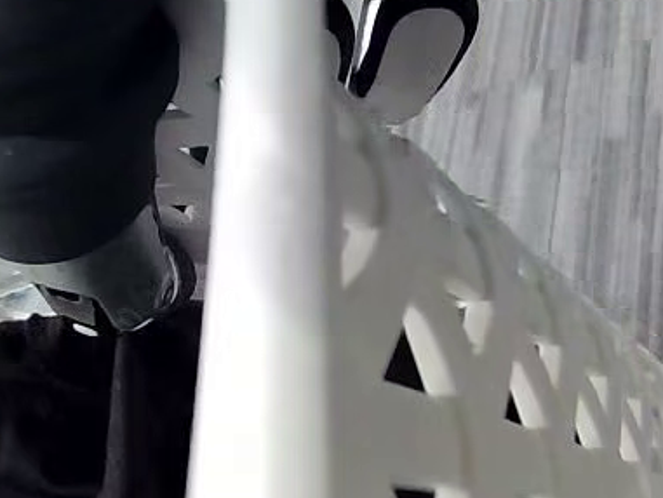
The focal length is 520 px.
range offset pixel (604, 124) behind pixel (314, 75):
683 mm
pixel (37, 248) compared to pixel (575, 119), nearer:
pixel (37, 248)
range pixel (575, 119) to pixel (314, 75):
805 mm
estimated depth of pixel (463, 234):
77 mm
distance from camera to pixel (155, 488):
100 mm
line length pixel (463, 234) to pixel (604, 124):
750 mm
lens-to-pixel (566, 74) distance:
794 mm
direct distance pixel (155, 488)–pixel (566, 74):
836 mm
